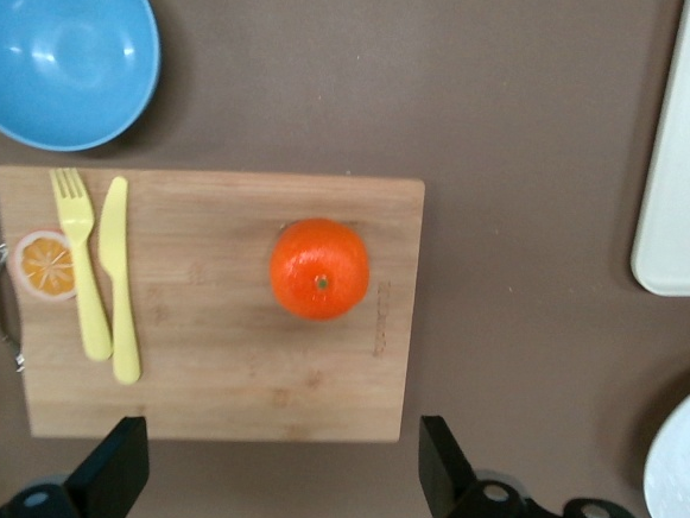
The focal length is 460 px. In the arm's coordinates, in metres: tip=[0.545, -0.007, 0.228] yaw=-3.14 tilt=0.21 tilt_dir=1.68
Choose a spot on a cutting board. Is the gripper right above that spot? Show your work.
Cutting board: at (236, 368)
Where the gripper would land: (293, 275)
Error right in the image: about -0.052 m
Error up in the image: about -0.102 m
Image right, in the arm's axes = (cos(yaw), sin(yaw)) = (cos(-3.14), sin(-3.14)) = (-1.000, -0.002)
Image up, in the arm's axes = (-sin(yaw), cos(yaw)) = (0.002, -1.000)
Move = error right * image right + error up * image up = -0.052 * (-1.000, -0.002) + (-0.102) * (0.002, -1.000) = (0.052, 0.102) m
Goal = tip + move = (0.545, -0.007) + (0.052, 0.102) = (0.597, 0.095) m
Distance to move = sqrt(0.052^2 + 0.102^2) = 0.114 m
Lined up (within 0.02 m)? 0.114 >= 0.02, so no
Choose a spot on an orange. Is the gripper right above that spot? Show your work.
Orange: at (318, 259)
Where the gripper would land: (293, 275)
Error right in the image: about 0.018 m
Error up in the image: about 0.011 m
Image right, in the arm's axes = (cos(yaw), sin(yaw)) = (cos(-3.14), sin(-3.14)) = (-1.000, -0.002)
Image up, in the arm's axes = (-sin(yaw), cos(yaw)) = (0.002, -1.000)
Move = error right * image right + error up * image up = 0.018 * (-1.000, -0.002) + 0.011 * (0.002, -1.000) = (-0.018, -0.011) m
Goal = tip + move = (0.545, -0.007) + (-0.018, -0.011) = (0.527, -0.018) m
Distance to move = sqrt((-0.018)^2 + (-0.011)^2) = 0.021 m
Lined up (within 0.02 m)? 0.021 >= 0.02, so no
